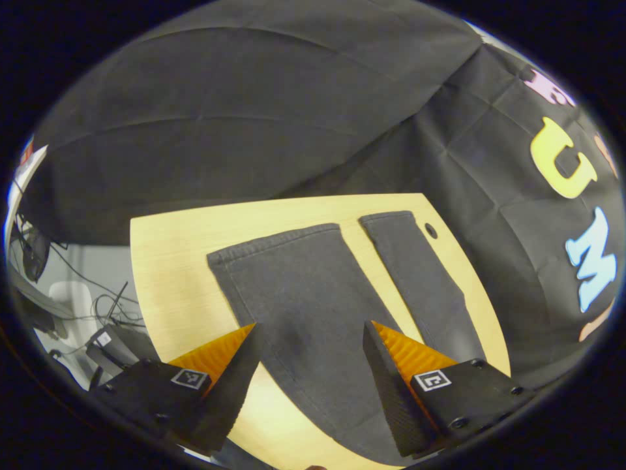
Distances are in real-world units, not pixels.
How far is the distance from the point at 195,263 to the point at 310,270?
6.64 inches

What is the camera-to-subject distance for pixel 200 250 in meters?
0.26

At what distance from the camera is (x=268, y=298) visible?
0.26 meters

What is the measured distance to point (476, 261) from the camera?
27.18 inches

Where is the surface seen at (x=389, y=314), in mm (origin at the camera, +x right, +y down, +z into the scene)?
(132, 155, 315)

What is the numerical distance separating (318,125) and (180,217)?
79.8cm

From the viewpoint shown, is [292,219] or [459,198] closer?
[292,219]

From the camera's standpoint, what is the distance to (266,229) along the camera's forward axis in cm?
33.2

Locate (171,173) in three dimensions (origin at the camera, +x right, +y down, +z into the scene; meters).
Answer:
(-0.584, -0.286, 0.671)

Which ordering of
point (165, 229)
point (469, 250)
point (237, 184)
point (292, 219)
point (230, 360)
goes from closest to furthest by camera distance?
point (230, 360)
point (165, 229)
point (292, 219)
point (469, 250)
point (237, 184)

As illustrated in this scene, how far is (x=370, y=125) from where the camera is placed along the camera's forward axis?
3.125ft

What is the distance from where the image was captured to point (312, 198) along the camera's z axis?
1.393 ft

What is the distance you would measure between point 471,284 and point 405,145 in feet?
3.01

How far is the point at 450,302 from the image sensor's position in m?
0.41

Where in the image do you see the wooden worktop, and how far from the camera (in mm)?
(178, 287), 218 mm

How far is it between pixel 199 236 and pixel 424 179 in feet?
3.48

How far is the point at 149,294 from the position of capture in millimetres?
192

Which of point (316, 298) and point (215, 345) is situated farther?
point (316, 298)
